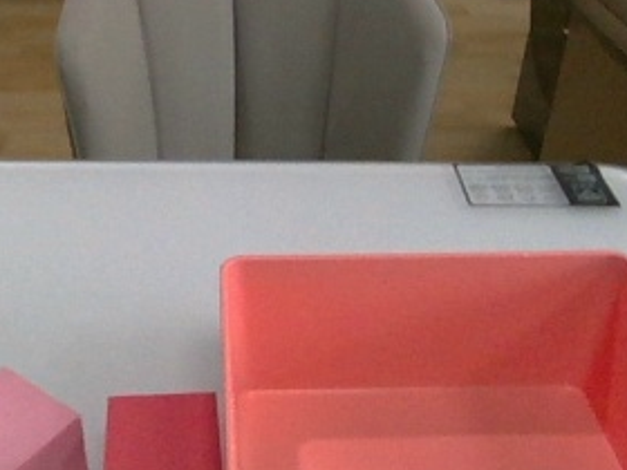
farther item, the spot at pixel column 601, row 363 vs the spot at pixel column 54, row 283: the spot at pixel column 54, row 283
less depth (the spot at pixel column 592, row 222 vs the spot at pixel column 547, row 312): the spot at pixel column 547, row 312
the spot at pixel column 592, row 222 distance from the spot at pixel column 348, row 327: 34 centimeters
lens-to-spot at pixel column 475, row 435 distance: 57 centimeters
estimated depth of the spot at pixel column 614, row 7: 153 centimeters
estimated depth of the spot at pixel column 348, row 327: 57 centimeters
